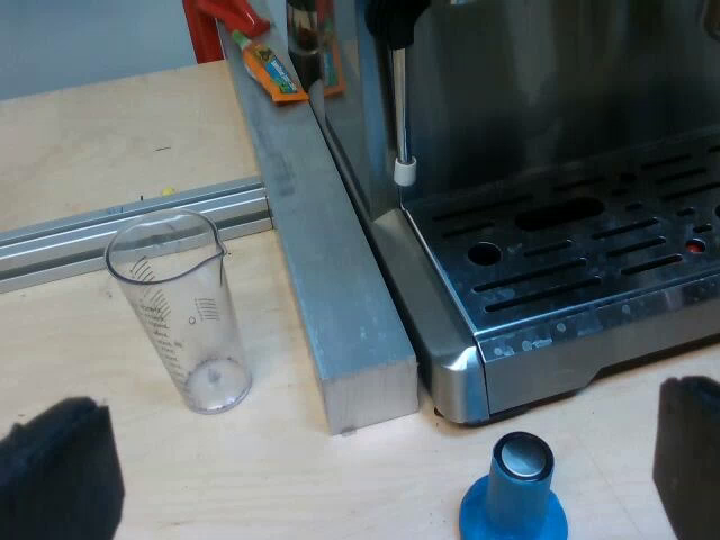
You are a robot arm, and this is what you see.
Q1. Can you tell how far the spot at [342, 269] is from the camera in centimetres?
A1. 39.7 centimeters

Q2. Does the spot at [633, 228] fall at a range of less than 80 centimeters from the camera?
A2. yes

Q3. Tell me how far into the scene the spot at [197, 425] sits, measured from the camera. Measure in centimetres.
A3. 38.8 centimeters

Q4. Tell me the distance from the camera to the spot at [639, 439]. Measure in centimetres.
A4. 36.5 centimeters

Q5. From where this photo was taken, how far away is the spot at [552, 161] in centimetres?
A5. 43.9 centimeters

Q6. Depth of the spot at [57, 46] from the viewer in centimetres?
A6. 99.2 centimeters

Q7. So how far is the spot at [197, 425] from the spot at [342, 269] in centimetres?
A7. 12.1 centimeters

